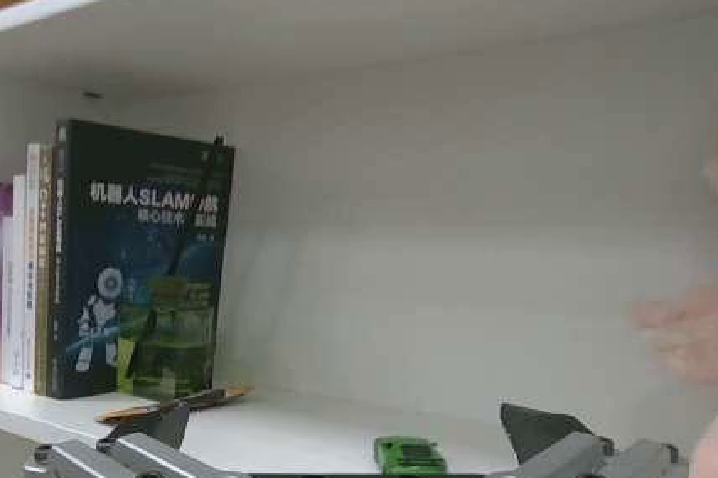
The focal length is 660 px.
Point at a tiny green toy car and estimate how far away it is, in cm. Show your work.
Position in the image: (408, 453)
Endpoints: (375, 456), (442, 456)
Span in the image = 442 − 375 = 67 px
True span ≈ 4.1 cm
Depth = focal length × true span ÷ span in the image = 660 × 4.1 ÷ 67 = 40.4 cm
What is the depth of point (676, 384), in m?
0.471
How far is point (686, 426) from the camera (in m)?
0.467
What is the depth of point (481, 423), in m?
0.552
